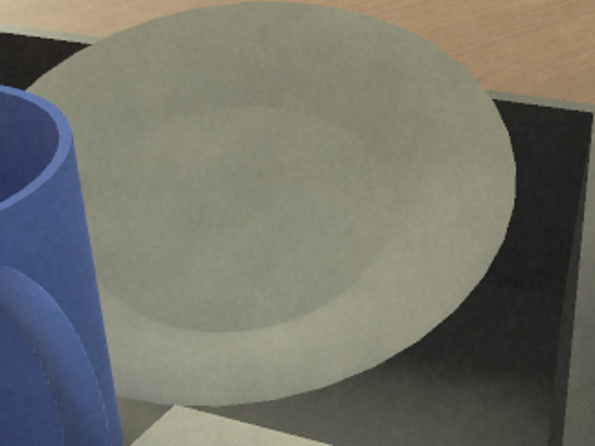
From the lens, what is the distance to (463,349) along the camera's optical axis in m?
0.641

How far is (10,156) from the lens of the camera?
0.469 m

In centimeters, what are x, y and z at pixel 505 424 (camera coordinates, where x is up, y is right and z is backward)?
(-6.4, 6.6, -58.7)

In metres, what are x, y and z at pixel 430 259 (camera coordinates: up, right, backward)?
(-0.010, 0.038, -0.526)

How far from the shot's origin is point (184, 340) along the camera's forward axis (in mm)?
521

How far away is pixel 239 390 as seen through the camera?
495mm

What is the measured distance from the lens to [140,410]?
570 mm

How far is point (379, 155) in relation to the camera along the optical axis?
56.8 centimetres

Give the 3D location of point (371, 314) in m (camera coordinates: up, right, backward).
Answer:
(-0.026, 0.021, -0.515)

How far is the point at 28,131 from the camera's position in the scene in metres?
0.459

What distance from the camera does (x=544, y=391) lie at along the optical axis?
614 mm

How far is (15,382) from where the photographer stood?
421mm
